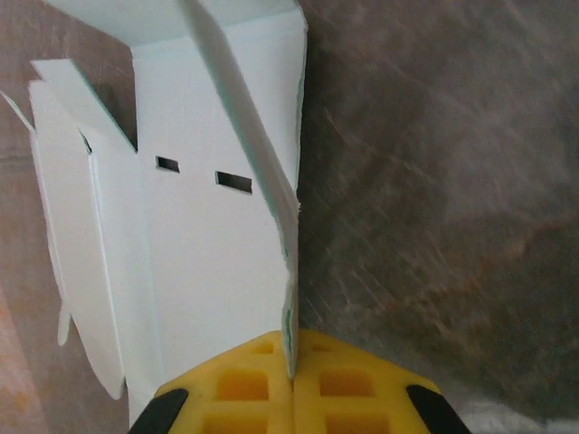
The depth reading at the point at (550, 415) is 74 millimeters.
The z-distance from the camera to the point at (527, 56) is 65 millimeters.
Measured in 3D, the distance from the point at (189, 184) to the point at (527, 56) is 115 millimeters.
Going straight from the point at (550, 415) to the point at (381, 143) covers 70 millimeters.
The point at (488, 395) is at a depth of 82 millimeters.
